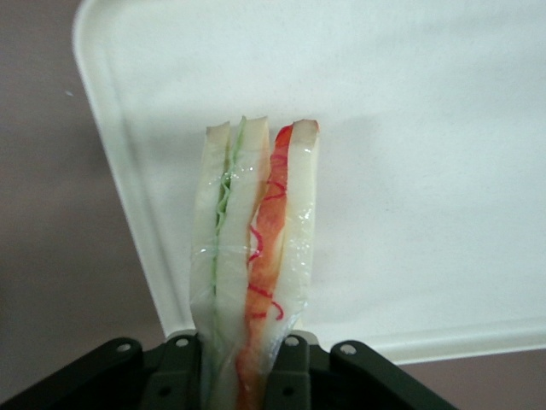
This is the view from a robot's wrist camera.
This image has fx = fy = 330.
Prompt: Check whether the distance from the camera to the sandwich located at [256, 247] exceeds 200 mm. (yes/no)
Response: No.

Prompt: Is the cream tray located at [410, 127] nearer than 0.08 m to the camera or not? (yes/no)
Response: No.

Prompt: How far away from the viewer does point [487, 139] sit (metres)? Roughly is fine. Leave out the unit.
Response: 0.20

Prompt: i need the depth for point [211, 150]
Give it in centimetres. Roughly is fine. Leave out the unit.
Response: 15

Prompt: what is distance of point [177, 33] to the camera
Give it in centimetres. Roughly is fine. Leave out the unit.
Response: 18

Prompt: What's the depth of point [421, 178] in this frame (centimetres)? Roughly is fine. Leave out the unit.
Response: 21

